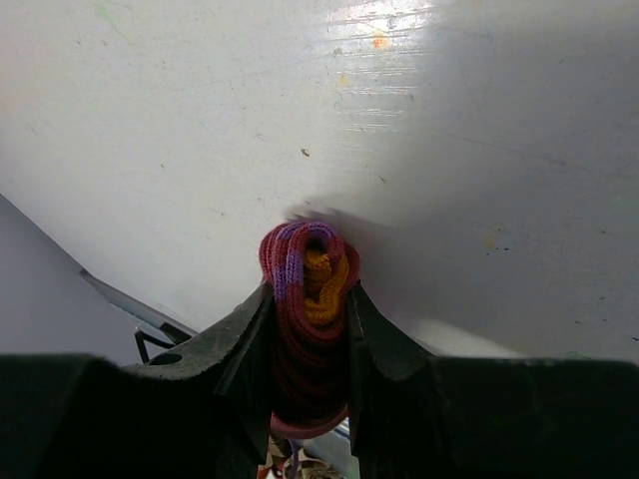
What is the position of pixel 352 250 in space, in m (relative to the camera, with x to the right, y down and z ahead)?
(0.009, 0.005, 0.138)

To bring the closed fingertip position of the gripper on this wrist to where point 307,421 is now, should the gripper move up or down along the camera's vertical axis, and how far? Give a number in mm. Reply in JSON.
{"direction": "down", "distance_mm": 39}

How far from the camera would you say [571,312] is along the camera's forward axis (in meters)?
0.106

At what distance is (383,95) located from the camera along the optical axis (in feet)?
0.284

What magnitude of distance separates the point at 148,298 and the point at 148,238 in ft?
0.735

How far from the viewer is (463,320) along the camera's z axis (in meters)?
0.137

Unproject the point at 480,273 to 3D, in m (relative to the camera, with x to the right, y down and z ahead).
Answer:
(0.045, 0.011, 0.114)

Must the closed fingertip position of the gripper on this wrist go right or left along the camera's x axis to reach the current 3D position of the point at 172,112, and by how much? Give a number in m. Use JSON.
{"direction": "left", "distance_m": 0.049}

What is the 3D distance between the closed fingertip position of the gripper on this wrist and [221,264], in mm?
99

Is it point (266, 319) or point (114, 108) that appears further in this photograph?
point (114, 108)

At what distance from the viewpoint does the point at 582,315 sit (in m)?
0.105

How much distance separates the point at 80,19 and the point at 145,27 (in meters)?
0.032

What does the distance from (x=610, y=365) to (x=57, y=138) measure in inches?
10.32

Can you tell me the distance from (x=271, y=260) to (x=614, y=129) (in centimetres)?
9.9

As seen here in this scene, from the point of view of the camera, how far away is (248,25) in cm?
9.2

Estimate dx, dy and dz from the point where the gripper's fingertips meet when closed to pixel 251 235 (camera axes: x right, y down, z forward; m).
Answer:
(-0.029, -0.020, 0.028)

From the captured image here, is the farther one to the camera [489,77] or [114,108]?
[114,108]

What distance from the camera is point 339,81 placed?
0.090m

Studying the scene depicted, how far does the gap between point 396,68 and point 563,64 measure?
30 mm

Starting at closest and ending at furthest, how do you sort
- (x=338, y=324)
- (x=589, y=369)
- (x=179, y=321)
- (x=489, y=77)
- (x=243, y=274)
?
1. (x=589, y=369)
2. (x=489, y=77)
3. (x=338, y=324)
4. (x=243, y=274)
5. (x=179, y=321)

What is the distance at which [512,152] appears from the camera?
0.265 feet

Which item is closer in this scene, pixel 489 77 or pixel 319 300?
pixel 489 77

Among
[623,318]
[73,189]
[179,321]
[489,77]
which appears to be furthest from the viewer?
[179,321]

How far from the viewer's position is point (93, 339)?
64.1 centimetres

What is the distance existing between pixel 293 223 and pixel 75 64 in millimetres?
102

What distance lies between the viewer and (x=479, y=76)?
0.073 metres

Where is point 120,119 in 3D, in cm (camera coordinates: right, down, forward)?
(-8.5, -4.9, 16.0)
